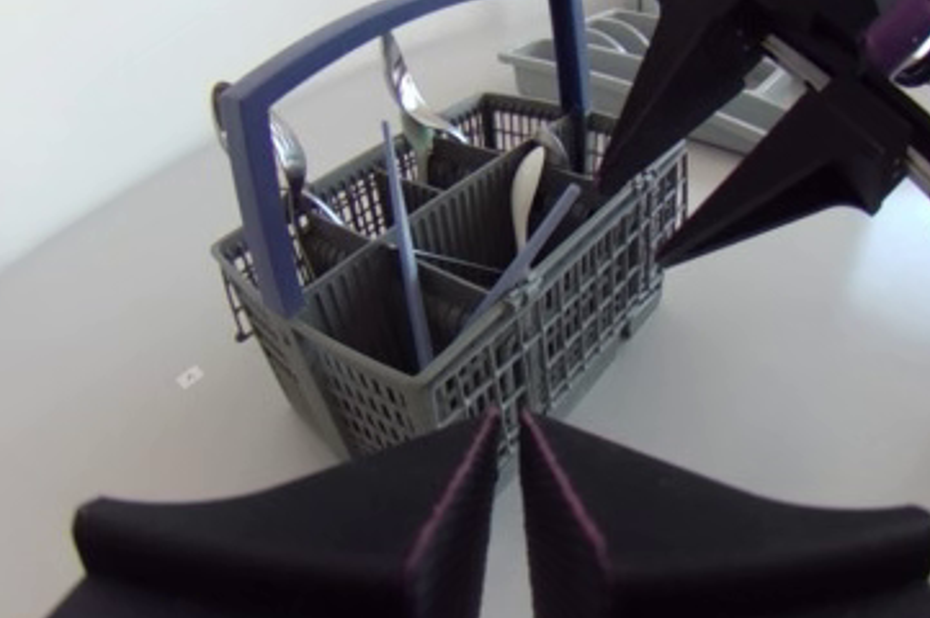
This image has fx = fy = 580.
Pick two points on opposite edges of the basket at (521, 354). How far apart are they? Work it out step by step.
Real span ≈ 17.9 cm
Edge pixels: (369, 150), (589, 386)
Span in the image = √((589 − 369)² + (386 − 150)²) = 323 px
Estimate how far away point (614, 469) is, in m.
0.07
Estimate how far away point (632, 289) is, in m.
0.31
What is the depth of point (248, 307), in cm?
25.7
